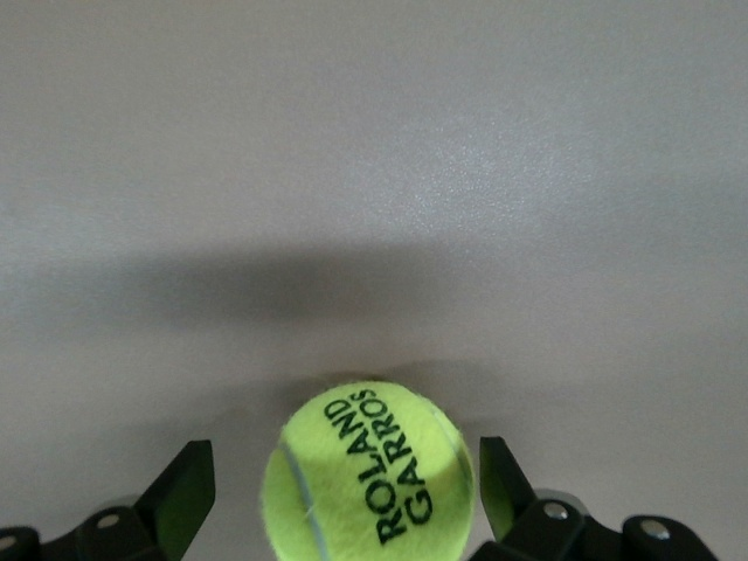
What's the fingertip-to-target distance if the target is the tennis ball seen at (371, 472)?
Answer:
Right now, the tennis ball seen at (371, 472) is 0.042 metres from the gripper tips.
